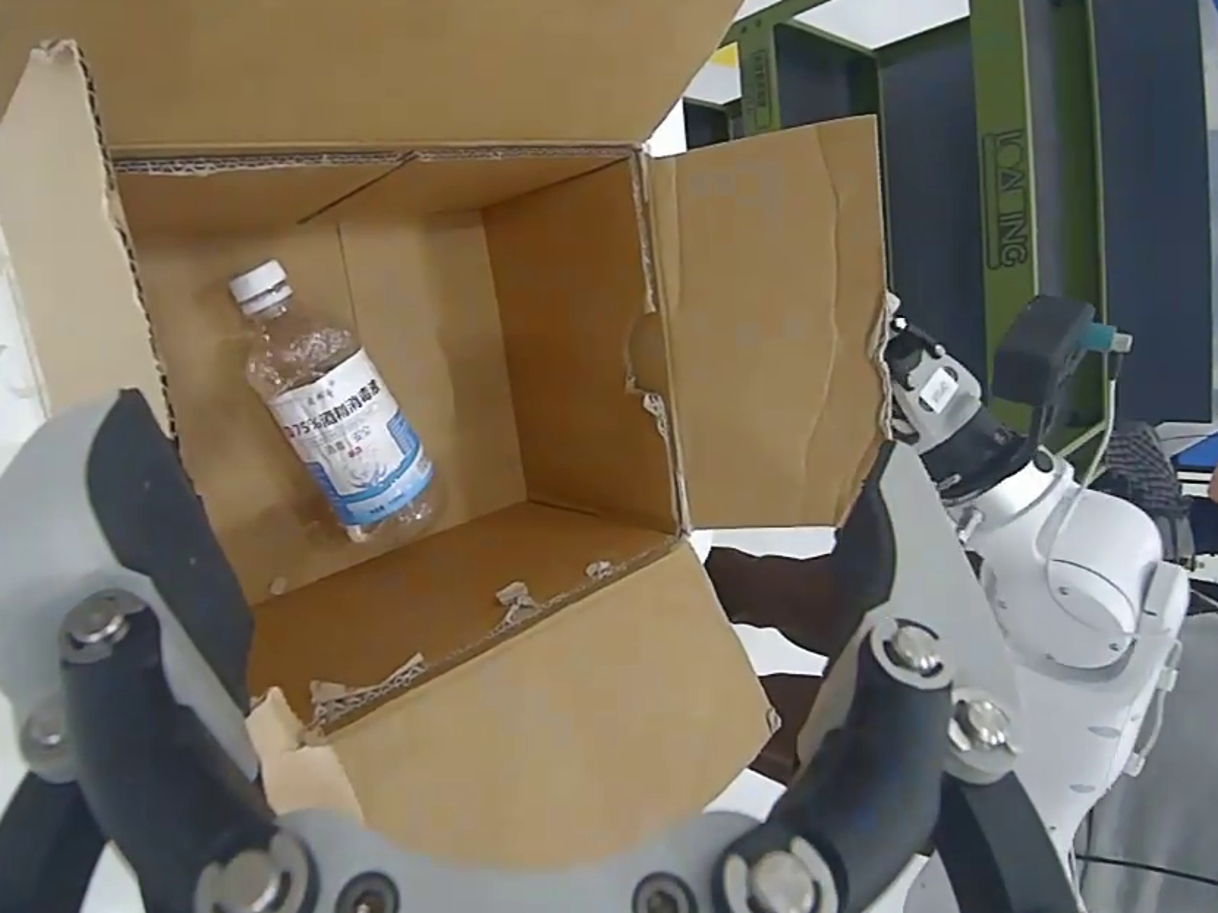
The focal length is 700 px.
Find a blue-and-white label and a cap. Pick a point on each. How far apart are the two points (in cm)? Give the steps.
Blue-and-white label: pixel (349, 431), depth ~ 34.0 cm
Cap: pixel (271, 276), depth ~ 34.0 cm
Difference in the image plane ~ 8.5 cm
Depth difference = 34.0 - 34.0 = 0.0 cm
Straight-line distance = sqrt(difference in the image plane**2 + depth difference**2) = sqrt(8.5**2 + 0.0**2) = 8.5 cm
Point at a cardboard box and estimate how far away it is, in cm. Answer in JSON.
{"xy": [389, 60], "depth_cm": 25.6}
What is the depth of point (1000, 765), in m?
0.078
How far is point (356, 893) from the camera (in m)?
0.061
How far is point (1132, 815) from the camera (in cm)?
63.0
